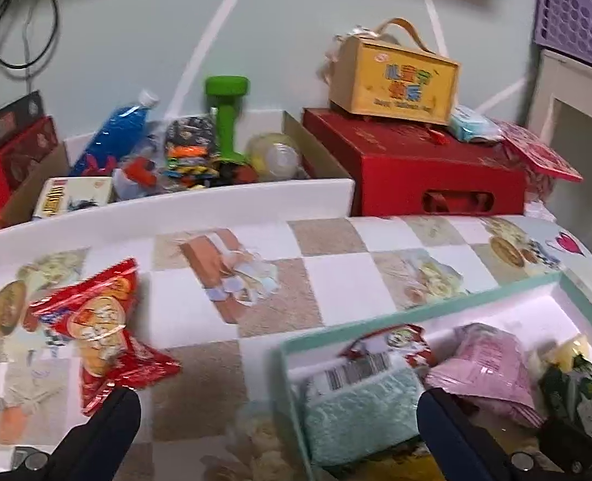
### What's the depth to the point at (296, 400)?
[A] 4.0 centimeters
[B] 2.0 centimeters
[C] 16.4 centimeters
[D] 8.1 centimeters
[C] 16.4 centimeters

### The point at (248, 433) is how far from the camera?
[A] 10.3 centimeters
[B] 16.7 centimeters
[B] 16.7 centimeters

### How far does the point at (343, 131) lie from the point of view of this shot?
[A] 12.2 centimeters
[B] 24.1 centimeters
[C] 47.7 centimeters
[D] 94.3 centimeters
[C] 47.7 centimeters

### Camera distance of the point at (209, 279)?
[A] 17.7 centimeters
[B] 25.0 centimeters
[B] 25.0 centimeters

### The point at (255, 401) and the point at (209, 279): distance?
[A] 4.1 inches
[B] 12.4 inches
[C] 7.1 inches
[A] 4.1 inches

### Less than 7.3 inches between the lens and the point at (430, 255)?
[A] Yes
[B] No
[B] No

